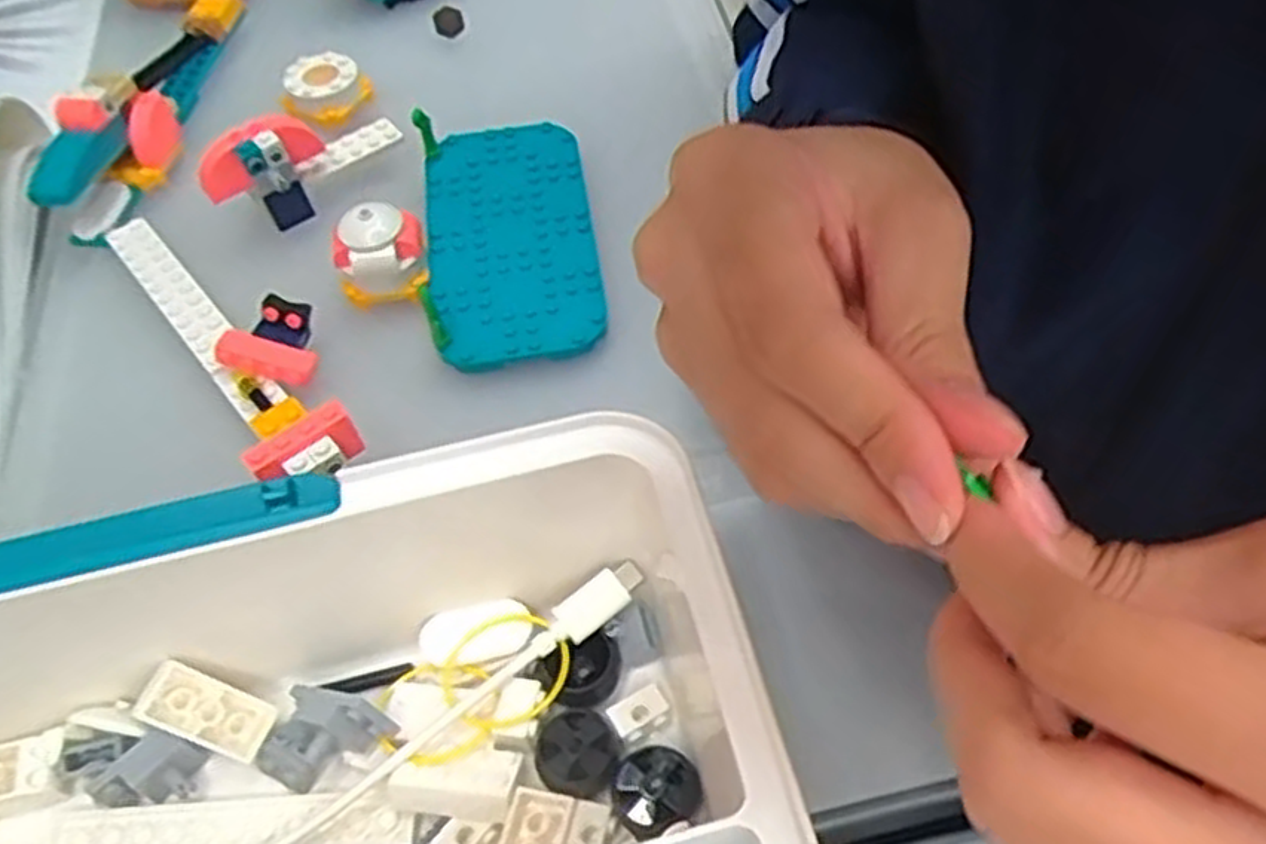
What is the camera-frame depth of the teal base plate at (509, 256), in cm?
39.0
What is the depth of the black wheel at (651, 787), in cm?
26.4
